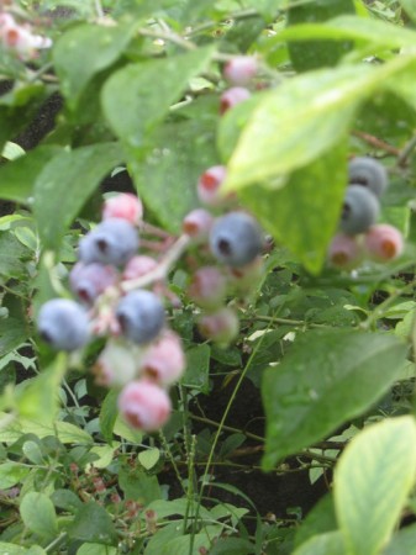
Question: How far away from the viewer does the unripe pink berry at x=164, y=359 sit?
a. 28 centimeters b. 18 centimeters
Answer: a. 28 centimeters

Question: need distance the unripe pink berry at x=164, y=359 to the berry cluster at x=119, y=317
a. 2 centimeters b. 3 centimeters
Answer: a. 2 centimeters

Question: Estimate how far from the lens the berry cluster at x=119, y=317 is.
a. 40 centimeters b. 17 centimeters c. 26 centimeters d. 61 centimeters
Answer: c. 26 centimeters

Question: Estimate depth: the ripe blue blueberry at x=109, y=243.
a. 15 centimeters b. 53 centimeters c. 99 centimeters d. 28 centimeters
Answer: d. 28 centimeters

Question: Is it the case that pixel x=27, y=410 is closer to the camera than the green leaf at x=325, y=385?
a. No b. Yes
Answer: b. Yes

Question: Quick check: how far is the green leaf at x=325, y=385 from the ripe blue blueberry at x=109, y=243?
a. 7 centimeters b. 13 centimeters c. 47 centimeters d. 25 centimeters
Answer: a. 7 centimeters

